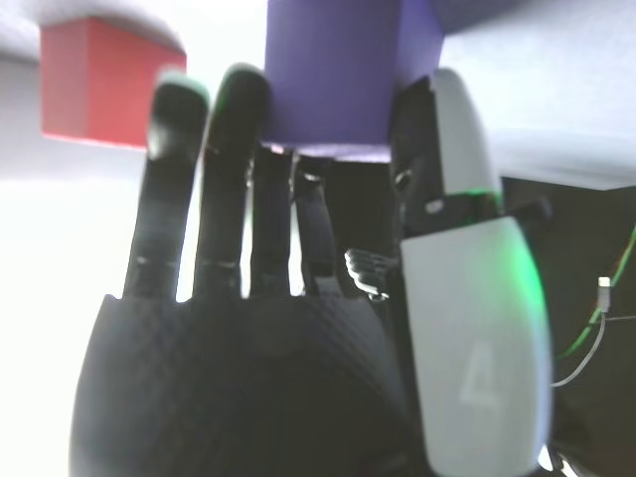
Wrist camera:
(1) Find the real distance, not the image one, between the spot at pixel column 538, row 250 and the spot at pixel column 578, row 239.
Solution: Around 9.9cm
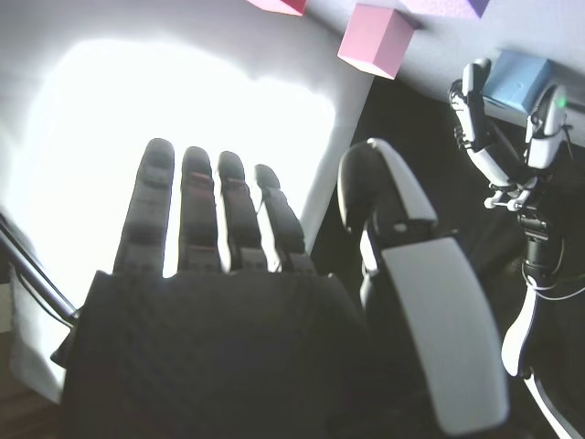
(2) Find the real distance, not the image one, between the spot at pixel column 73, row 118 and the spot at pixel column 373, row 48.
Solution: Around 40.1cm
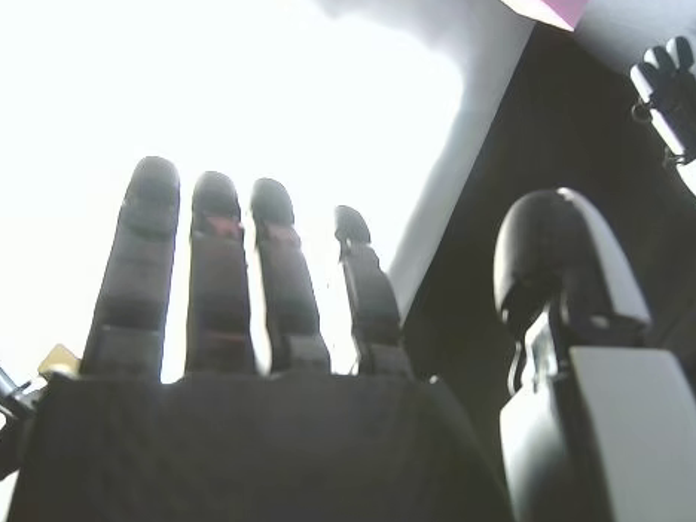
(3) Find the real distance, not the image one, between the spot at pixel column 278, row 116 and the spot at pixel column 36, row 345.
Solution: Around 35.3cm
